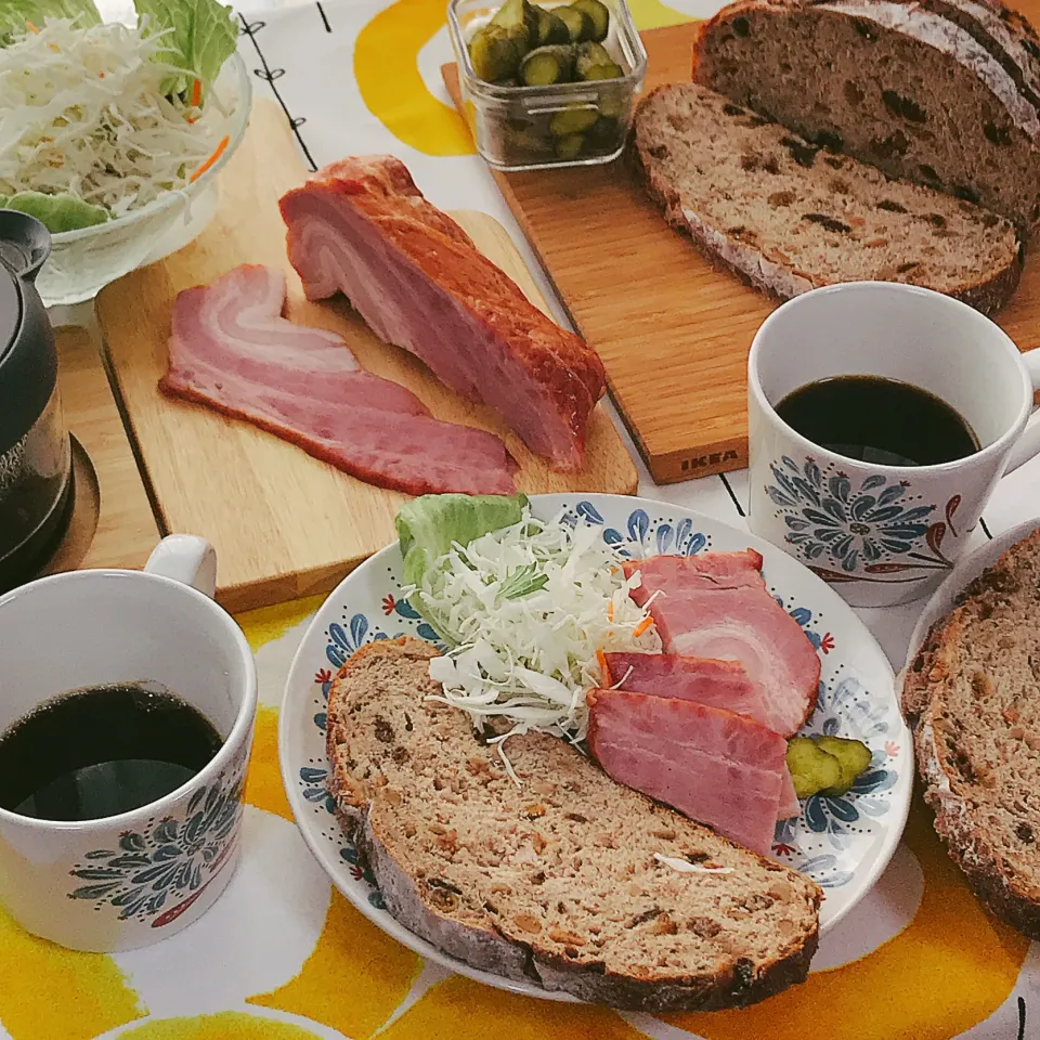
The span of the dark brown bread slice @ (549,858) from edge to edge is 70 millimeters.
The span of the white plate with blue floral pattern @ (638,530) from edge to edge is 210 millimeters.
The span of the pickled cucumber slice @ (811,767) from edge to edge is 20 millimeters.
